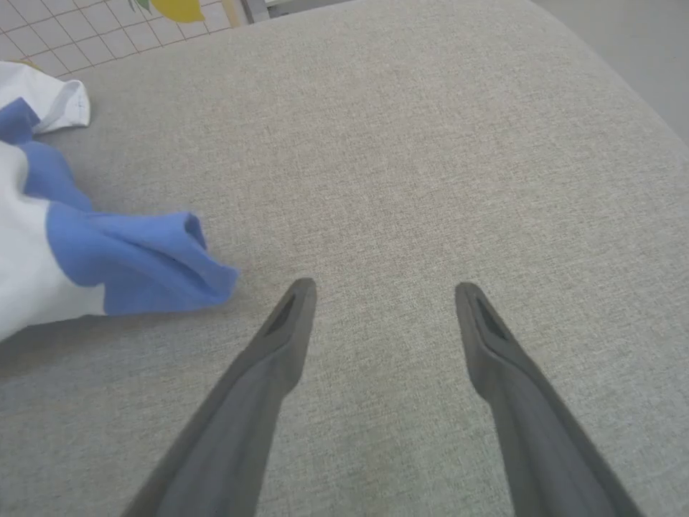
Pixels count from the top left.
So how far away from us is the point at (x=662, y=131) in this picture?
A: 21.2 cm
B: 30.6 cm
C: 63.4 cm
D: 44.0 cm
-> A
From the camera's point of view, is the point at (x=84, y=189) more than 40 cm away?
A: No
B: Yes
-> A
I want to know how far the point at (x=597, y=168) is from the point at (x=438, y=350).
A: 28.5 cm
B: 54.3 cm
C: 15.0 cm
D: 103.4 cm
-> C
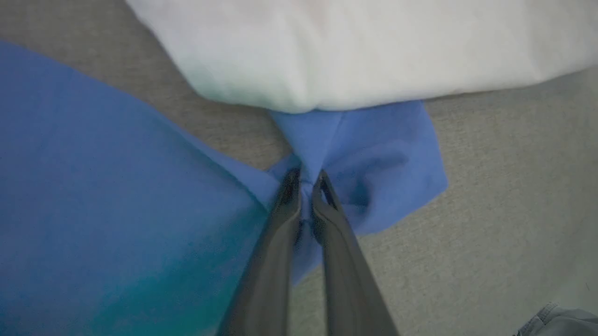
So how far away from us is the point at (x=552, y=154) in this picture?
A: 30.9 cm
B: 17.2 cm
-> B
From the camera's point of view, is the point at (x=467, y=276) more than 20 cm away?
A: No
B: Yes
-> A
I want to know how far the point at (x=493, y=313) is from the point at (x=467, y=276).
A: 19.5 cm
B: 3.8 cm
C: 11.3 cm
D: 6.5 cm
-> B
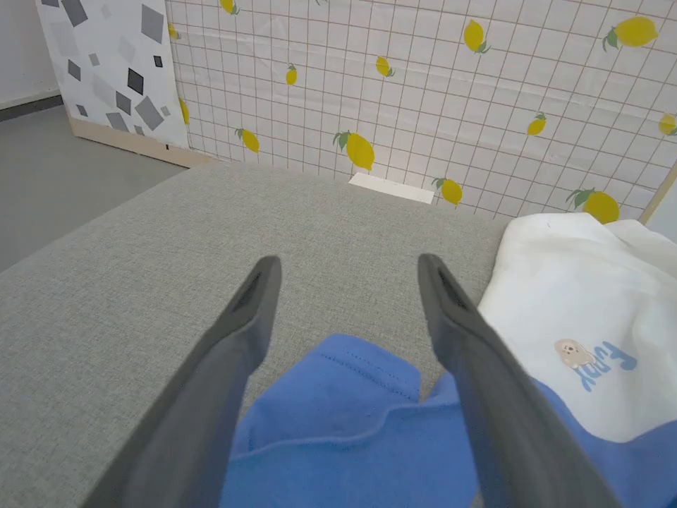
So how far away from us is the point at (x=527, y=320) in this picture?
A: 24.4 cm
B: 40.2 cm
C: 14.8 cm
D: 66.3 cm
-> A
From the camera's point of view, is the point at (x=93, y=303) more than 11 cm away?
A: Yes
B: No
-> A
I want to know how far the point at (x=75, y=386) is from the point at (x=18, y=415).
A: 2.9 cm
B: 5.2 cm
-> A
